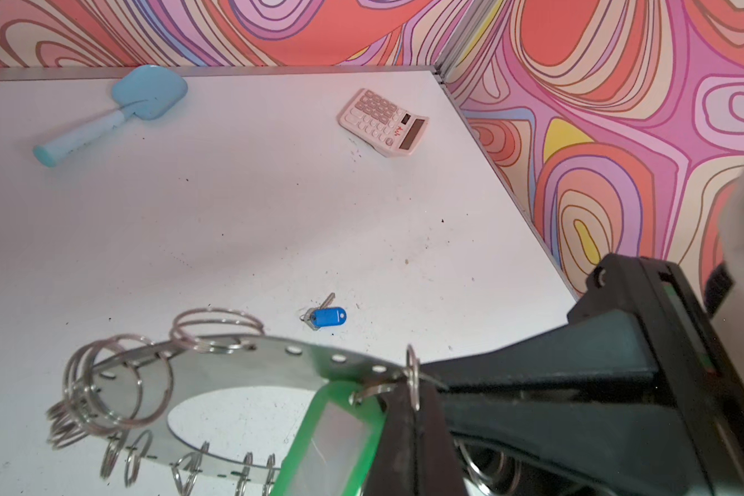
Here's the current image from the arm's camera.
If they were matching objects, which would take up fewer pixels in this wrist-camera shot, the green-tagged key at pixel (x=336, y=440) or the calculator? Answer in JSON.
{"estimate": "the calculator"}
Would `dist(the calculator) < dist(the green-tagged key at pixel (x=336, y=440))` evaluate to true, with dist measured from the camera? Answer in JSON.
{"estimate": "no"}
